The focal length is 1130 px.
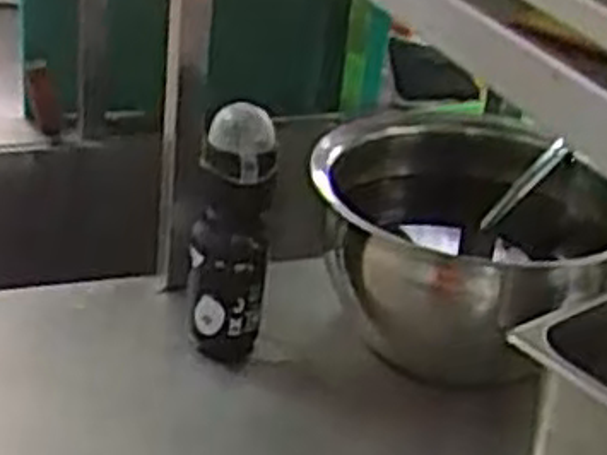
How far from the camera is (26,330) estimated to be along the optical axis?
102.2 centimetres

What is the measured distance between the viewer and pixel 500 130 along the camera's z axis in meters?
1.198

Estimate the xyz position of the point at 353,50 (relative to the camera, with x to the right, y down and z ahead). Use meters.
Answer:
(0.067, -0.240, 1.565)

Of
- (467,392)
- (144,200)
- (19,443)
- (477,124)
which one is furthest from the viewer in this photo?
(144,200)

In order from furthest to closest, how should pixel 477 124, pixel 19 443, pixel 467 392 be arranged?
pixel 477 124, pixel 467 392, pixel 19 443

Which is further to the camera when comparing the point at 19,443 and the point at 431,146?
the point at 431,146

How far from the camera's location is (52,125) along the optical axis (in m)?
1.458

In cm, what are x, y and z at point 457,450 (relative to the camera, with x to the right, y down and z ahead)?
(15.6, 22.6, 113.8)

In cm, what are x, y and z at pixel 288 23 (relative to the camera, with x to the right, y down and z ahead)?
(-1.7, -22.4, 125.9)

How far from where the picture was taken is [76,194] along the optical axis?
1400 millimetres

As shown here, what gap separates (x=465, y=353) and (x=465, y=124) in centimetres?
27.8

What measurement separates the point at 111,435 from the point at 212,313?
15.8 cm

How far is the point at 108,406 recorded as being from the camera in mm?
958

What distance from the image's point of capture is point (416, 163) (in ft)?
3.885

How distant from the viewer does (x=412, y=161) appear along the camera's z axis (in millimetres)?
1182

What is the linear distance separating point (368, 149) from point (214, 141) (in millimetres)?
235

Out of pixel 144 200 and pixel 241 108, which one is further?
pixel 144 200

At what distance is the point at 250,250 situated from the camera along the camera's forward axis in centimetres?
98.4

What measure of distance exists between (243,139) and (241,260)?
10.5 cm

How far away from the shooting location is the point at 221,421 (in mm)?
932

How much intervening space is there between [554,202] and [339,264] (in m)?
0.220

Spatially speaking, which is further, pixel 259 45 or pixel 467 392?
pixel 259 45

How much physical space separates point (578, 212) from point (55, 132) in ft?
2.262
